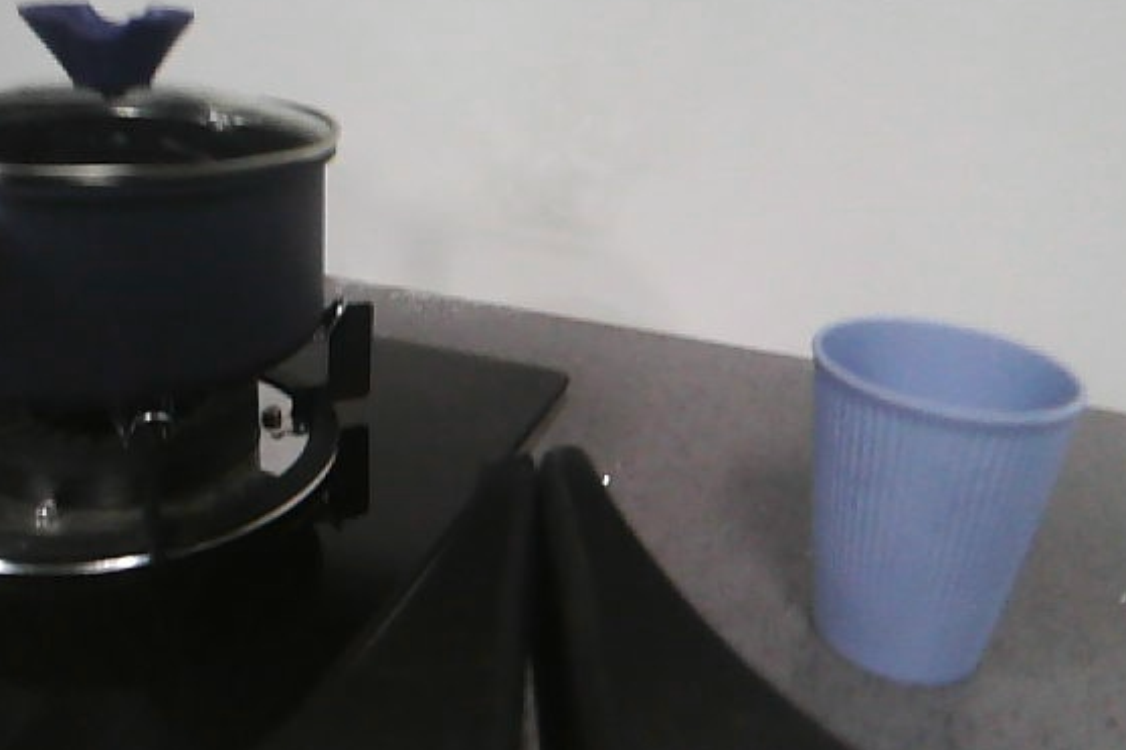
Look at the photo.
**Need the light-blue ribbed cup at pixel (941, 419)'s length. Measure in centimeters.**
It comes to about 11.8 centimeters.

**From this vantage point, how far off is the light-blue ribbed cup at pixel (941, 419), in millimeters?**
Depth: 291 millimeters.

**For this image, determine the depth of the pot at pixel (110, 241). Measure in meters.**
It's roughly 0.320 meters from the lens.

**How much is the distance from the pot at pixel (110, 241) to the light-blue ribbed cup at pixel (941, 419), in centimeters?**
Looks like 26.2 centimeters.

